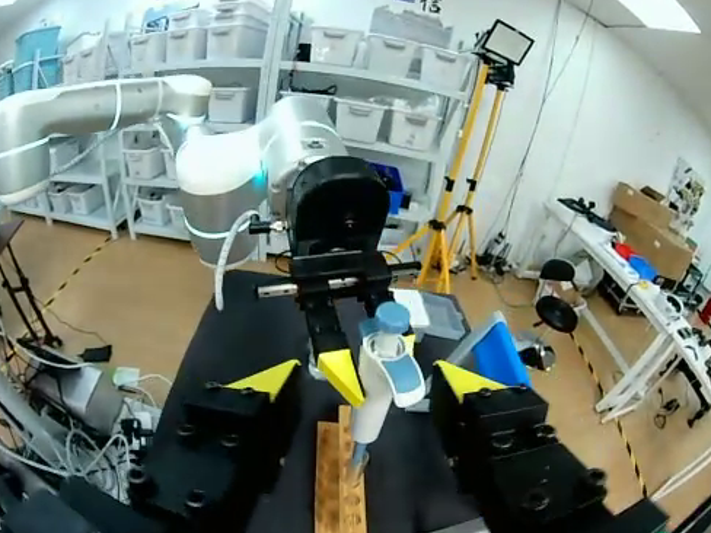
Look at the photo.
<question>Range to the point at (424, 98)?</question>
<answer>191.1 cm</answer>
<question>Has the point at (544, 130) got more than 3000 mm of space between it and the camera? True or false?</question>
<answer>false</answer>
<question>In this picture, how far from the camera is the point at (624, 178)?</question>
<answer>221.4 cm</answer>
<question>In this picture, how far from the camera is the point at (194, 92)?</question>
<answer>51.3 cm</answer>
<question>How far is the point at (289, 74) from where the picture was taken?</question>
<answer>173.4 cm</answer>
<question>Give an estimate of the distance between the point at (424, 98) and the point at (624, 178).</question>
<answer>238.4 cm</answer>
